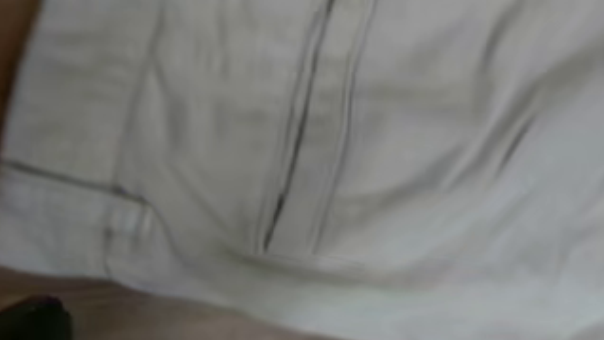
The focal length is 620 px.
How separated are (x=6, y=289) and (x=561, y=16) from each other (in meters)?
0.270

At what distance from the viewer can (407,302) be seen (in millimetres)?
287

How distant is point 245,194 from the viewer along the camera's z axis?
0.867 ft

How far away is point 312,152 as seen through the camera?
269mm

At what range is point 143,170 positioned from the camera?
0.253m

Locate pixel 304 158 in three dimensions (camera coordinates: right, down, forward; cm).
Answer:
(0.2, -0.5, 26.8)

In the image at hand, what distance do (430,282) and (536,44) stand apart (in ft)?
0.411

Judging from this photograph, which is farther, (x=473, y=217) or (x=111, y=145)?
(x=473, y=217)

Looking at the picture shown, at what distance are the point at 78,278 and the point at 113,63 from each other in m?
0.085

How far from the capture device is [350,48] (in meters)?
0.265

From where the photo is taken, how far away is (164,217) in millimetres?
258

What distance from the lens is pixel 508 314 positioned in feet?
0.994

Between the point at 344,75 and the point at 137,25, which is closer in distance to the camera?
the point at 137,25

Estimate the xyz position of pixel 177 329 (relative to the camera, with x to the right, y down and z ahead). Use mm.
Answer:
(-50, 65, 268)

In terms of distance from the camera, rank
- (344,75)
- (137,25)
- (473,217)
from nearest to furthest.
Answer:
(137,25) < (344,75) < (473,217)

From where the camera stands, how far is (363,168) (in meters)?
0.276

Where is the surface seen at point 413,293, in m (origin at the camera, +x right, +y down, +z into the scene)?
(0.052, 0.057, 0.287)

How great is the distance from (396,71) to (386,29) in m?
0.019

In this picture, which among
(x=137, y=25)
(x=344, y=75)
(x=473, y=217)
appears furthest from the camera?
(x=473, y=217)

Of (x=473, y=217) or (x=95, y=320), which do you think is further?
(x=473, y=217)

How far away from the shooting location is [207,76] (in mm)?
252

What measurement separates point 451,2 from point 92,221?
178 millimetres

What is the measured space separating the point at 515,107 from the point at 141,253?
0.182m
